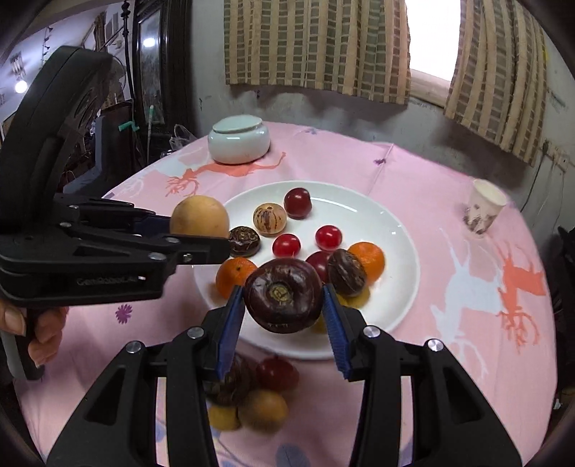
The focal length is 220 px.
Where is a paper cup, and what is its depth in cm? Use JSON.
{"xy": [474, 218], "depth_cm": 26.6}
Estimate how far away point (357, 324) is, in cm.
8.4
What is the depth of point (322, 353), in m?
0.15
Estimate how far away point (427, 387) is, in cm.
4.8
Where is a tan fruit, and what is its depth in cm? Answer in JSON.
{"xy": [198, 214], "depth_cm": 13.9}
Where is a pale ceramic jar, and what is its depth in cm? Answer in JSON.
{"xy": [238, 138], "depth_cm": 40.4}
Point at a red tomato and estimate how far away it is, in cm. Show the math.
Location: (286, 245)
Edges: (272, 245), (300, 245)
Size in the image = 300 - 272 = 28 px
Physical size: about 3.1 cm
Depth = focal length * physical size / size in the image = 220 * 3.1 / 28 = 24.4 cm
